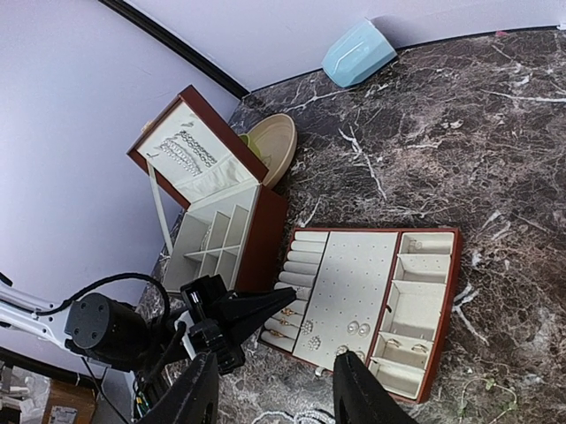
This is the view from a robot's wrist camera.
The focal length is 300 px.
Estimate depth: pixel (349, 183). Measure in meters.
0.393 m.
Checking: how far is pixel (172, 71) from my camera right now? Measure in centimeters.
77.4 cm.
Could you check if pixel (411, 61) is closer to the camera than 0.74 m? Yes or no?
Yes.
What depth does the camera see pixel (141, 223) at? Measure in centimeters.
78.2 cm.
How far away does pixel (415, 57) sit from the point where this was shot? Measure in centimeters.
39.9 cm.
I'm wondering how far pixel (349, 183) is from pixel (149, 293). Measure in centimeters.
59.0 cm.
